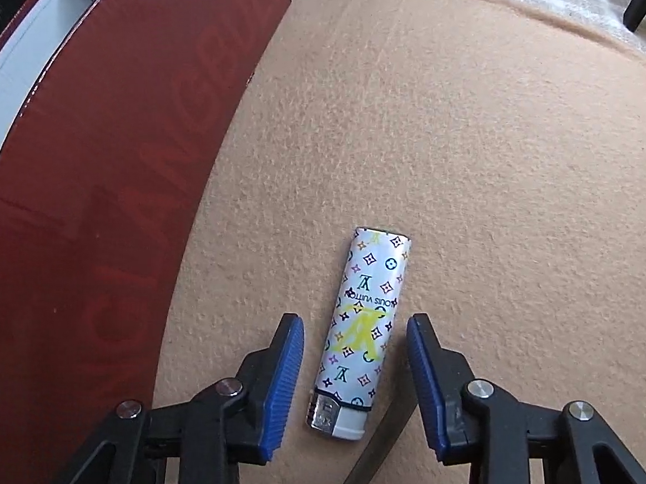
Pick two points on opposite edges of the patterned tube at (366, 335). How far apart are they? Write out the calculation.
Actual span ~ 2.2 cm
Endpoints: (330, 326), (388, 341)
Span in the image = sqrt((388 - 330)**2 + (341 - 326)**2) = 60 px
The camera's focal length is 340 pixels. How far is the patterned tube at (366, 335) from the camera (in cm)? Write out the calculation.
Distance = focal length * actual span / span in the image = 340 * 2.2 / 60 = 12.5 cm
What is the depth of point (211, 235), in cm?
15.1
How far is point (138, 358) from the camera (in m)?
0.12
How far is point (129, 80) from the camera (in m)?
0.09
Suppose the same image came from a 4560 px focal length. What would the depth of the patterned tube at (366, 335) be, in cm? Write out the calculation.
Distance = focal length * actual span / span in the image = 4560 * 2.2 / 60 = 167.2 cm
